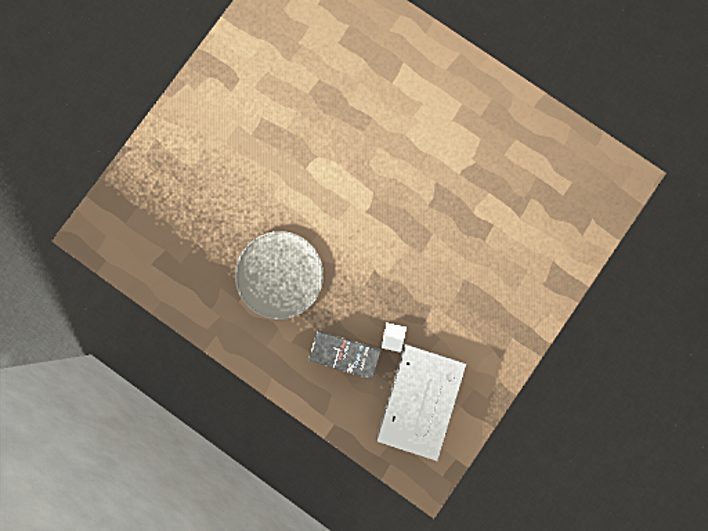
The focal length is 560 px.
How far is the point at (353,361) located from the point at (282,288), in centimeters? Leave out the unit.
20.4
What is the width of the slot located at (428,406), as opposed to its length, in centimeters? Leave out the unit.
2.7
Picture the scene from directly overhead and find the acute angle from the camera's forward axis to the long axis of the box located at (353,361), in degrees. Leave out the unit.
69
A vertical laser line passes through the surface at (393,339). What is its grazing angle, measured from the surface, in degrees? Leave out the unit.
90
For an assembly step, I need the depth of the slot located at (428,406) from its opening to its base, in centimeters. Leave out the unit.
0.3
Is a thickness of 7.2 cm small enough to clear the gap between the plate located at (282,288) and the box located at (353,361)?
Nope
